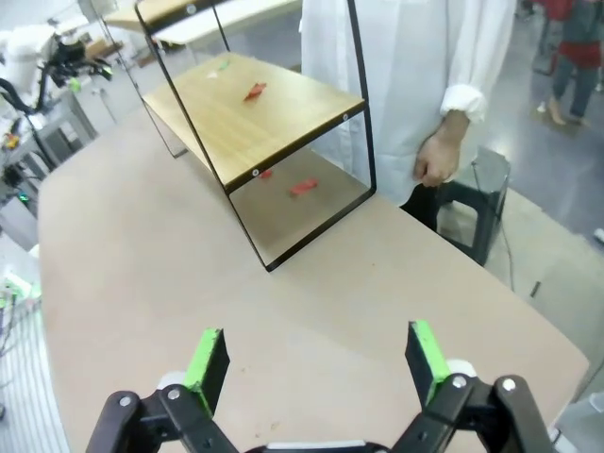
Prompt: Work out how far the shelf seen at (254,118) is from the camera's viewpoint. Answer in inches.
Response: 16.2 inches

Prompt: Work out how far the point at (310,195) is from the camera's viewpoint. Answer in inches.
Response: 21.1 inches

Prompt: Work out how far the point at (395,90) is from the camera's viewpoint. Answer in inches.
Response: 21.2 inches

